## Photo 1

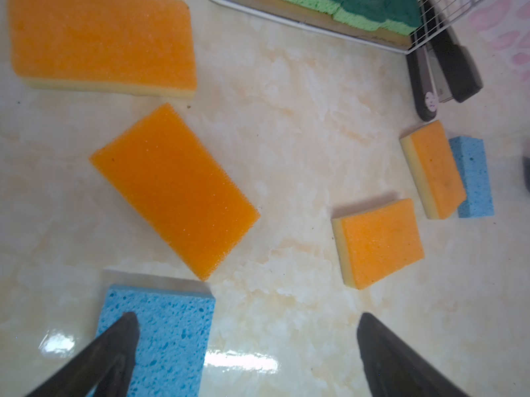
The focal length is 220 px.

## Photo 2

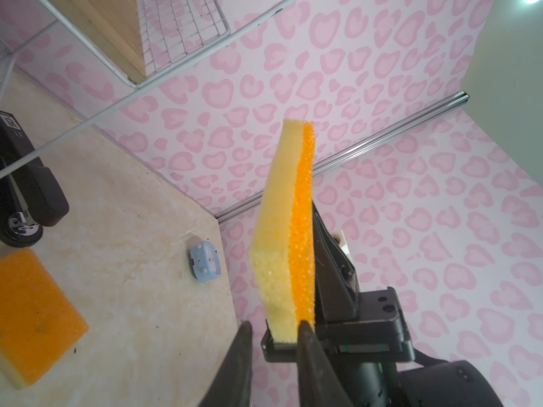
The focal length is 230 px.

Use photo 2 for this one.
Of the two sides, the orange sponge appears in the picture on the left.
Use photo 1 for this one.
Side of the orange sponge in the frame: left.
